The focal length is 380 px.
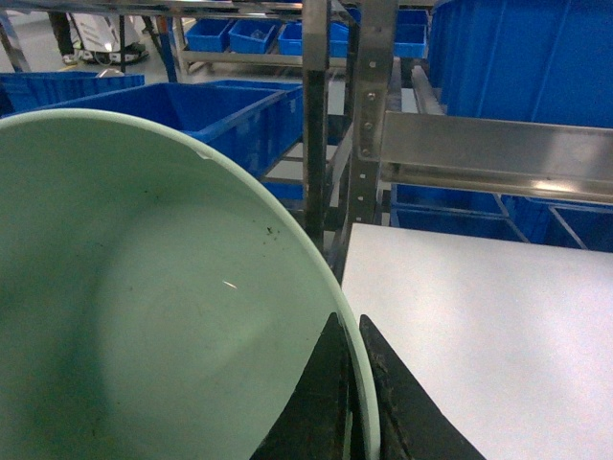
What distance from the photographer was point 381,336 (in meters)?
0.083

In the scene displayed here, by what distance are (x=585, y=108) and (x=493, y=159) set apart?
121 millimetres

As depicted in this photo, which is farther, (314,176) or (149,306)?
(314,176)

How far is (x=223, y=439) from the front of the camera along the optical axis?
0.365ft

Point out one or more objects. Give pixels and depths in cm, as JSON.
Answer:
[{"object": "pale green bowl", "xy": [145, 307], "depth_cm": 11.8}, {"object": "white table", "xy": [479, 325], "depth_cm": 47.0}, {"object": "steel tray rail", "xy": [489, 153], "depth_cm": 52.0}]

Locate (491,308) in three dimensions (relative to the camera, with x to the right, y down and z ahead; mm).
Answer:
(228, 91, 492)

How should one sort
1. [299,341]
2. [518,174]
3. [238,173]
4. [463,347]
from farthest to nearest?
[518,174] → [463,347] → [299,341] → [238,173]

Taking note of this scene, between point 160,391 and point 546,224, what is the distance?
137.3 cm

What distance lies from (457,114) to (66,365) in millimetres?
527

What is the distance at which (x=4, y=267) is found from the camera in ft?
0.345

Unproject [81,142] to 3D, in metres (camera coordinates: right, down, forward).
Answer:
(-0.045, -0.018, 0.074)

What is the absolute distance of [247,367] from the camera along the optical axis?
112mm

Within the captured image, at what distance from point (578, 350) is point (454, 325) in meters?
0.138

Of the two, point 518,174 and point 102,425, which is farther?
point 518,174

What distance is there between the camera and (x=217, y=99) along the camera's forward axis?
0.971 metres

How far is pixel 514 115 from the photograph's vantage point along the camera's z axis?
0.505m

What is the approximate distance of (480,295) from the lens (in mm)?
509

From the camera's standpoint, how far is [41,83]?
107.0cm
